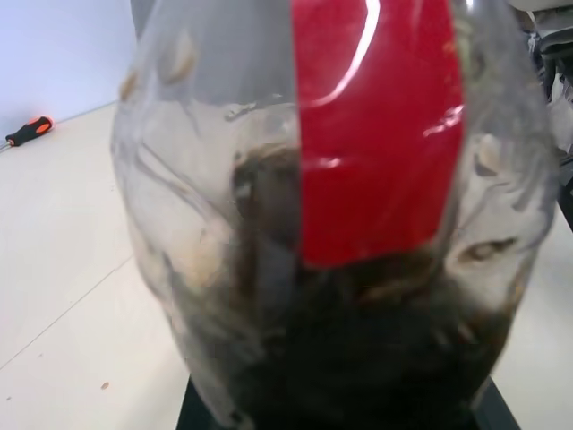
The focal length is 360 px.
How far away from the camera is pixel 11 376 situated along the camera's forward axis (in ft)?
0.750

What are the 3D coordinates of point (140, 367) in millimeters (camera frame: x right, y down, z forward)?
(-99, 101, 235)

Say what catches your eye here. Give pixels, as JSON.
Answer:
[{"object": "dark drink", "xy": [357, 359]}]

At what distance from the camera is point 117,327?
262 mm

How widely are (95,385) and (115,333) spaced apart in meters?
0.040

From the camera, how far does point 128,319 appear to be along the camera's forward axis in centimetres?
26.7

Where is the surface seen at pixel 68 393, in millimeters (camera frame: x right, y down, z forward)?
(-138, 112, 220)

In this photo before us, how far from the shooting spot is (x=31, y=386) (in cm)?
22.3

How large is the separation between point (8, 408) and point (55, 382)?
2.5cm

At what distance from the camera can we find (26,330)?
0.847 ft

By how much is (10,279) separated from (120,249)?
0.298 feet

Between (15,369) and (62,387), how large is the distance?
4.0 centimetres

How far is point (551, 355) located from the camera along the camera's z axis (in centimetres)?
22.0

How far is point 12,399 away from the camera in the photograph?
21.6 centimetres

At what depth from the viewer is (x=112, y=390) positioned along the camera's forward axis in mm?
222
